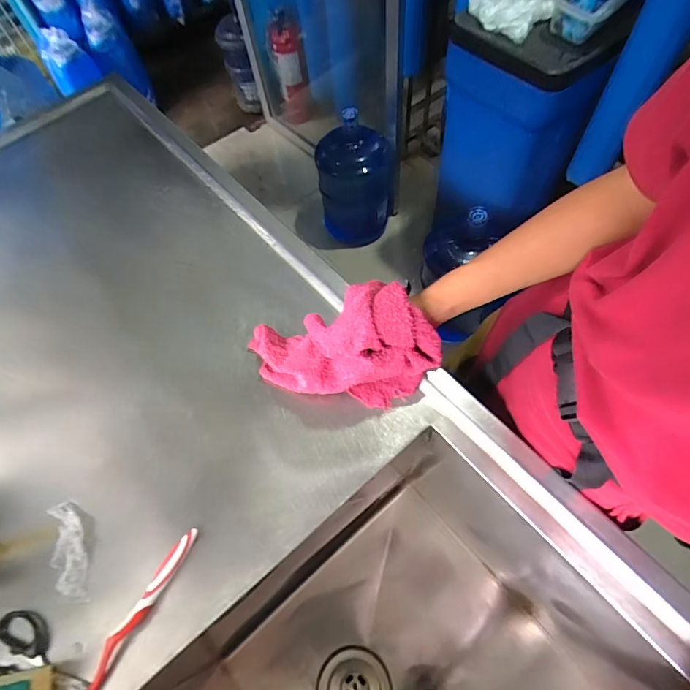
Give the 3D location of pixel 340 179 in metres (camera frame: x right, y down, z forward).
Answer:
(-0.016, -0.540, 1.395)

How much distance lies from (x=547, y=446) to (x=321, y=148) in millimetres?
1368

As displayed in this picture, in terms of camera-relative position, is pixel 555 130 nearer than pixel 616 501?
No

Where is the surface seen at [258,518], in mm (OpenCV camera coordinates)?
(-91, 182, 449)

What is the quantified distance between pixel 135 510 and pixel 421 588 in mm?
493

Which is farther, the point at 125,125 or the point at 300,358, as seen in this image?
the point at 125,125

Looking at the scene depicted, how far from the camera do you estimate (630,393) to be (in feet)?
1.01

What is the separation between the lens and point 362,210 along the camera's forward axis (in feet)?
4.96

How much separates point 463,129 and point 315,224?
2.500ft

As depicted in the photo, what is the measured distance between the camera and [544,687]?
606 mm

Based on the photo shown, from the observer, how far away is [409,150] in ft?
6.13

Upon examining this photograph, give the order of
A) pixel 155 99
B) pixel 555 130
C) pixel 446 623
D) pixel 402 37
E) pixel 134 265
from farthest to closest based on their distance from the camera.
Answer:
pixel 155 99 > pixel 402 37 > pixel 555 130 > pixel 446 623 > pixel 134 265

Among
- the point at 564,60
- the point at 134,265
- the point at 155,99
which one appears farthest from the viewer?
the point at 155,99

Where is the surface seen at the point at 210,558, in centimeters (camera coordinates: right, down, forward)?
(-13.6, 21.5, 43.1)

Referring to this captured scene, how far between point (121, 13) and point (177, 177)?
6.660 feet

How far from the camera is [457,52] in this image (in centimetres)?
92.3

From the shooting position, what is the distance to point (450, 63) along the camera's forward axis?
3.240 ft

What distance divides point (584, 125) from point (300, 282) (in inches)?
36.09

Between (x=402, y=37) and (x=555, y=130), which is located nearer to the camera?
(x=555, y=130)

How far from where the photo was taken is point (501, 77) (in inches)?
36.05

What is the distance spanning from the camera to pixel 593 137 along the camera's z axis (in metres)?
1.03

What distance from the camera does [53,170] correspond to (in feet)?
2.13

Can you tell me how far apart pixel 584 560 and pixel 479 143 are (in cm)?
99.1
